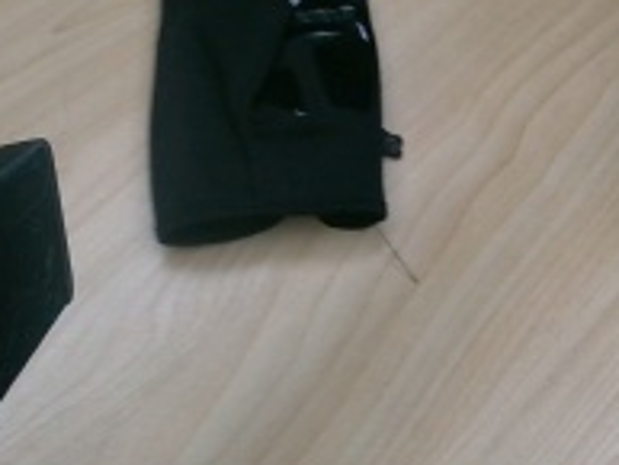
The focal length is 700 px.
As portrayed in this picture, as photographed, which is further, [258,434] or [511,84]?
[511,84]

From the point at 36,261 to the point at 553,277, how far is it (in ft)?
0.772

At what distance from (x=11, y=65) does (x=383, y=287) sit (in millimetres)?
191

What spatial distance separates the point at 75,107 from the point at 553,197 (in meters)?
0.210

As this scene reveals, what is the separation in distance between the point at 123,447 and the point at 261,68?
0.519 ft

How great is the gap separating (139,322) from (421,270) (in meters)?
0.108

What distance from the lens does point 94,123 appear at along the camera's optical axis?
0.989ft

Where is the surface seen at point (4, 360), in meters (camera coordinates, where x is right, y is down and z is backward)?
(-0.031, 0.013, -0.076)

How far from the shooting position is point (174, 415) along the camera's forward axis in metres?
0.250

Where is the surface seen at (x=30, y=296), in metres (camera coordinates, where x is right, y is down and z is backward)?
(-0.030, 0.007, -0.080)

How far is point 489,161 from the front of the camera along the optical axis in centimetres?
30.0

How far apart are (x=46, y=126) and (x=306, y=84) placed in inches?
4.36

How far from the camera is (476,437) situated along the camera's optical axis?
248 mm

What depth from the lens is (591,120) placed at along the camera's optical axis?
31.3 cm

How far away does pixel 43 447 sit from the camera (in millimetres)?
244

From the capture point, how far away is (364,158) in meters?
0.278

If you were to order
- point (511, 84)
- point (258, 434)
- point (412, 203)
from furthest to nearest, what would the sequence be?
point (511, 84)
point (412, 203)
point (258, 434)

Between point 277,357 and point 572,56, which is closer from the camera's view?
point 277,357

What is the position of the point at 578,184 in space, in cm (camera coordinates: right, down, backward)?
(11.9, -2.1, -29.7)

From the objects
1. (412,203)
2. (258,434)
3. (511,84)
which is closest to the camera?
(258,434)

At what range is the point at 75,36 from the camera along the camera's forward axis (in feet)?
1.055

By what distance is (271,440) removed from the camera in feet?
0.809

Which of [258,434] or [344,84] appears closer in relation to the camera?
[258,434]
